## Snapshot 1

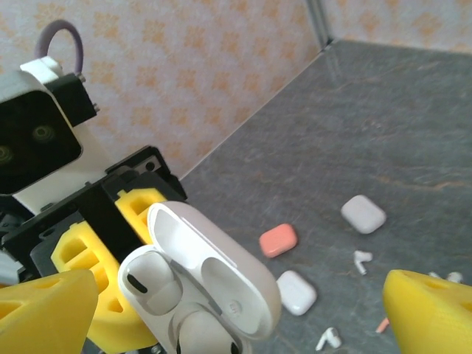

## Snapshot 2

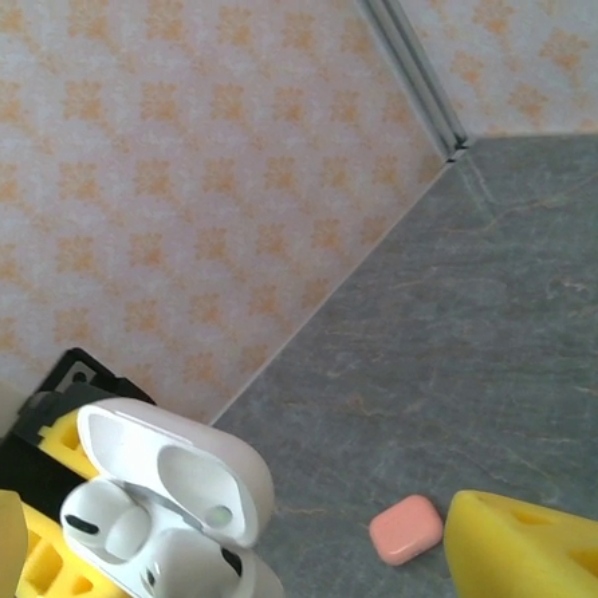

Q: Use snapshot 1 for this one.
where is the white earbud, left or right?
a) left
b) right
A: b
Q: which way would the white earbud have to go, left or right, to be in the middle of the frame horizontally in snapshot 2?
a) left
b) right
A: b
